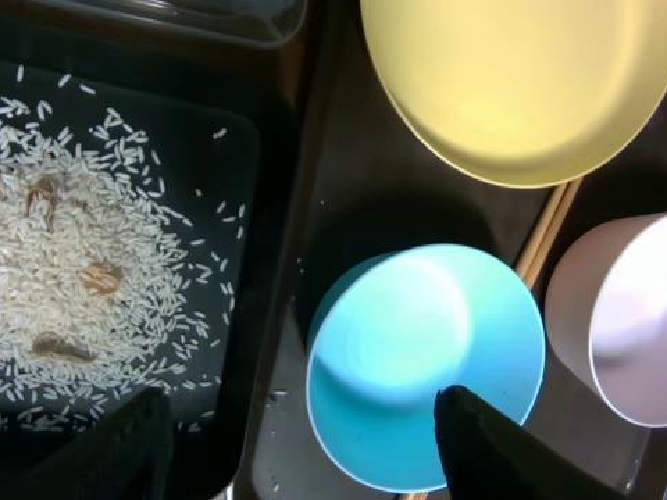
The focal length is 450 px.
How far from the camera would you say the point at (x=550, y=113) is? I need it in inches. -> 10.1
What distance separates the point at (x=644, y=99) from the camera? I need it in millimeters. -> 257
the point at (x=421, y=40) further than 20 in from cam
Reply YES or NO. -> NO
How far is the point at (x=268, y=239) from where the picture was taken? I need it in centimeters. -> 21.7
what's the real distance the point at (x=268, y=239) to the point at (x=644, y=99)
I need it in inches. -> 8.6
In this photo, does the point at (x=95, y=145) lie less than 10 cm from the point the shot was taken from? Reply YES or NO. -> NO
